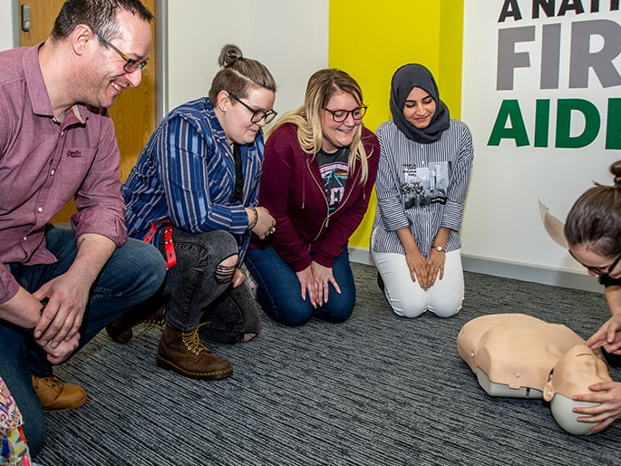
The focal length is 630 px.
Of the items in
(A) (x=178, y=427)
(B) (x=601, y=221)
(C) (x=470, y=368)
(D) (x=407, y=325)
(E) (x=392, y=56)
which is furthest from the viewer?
(E) (x=392, y=56)

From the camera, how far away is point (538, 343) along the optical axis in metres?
1.88

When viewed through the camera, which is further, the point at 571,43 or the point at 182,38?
the point at 182,38

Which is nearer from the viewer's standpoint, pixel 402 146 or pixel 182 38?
pixel 402 146

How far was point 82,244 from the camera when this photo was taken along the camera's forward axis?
5.56 feet

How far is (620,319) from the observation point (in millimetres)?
1837

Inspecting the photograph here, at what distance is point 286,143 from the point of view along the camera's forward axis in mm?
2438

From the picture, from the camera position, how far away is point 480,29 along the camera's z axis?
332 cm

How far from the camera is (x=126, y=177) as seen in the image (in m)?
4.23

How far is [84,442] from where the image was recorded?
5.42ft

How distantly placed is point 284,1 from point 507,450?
11.2 feet

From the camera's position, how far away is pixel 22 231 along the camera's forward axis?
5.33ft

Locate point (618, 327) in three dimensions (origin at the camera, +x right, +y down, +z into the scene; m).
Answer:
(0.91, 0.28, 1.84)

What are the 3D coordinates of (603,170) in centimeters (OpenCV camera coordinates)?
(142, -30, 301)

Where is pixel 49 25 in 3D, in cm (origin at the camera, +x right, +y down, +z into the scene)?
(-149, -118, 361)

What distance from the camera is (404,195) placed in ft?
9.27

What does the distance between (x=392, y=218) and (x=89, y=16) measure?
1616 millimetres

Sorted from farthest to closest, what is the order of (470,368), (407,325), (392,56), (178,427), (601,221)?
(392,56) → (407,325) → (470,368) → (178,427) → (601,221)

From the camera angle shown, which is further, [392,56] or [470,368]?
[392,56]

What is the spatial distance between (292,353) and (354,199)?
73 centimetres

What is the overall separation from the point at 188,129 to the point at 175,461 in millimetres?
1004

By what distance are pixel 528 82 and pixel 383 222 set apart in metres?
1.12

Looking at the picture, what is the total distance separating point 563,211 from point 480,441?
184cm
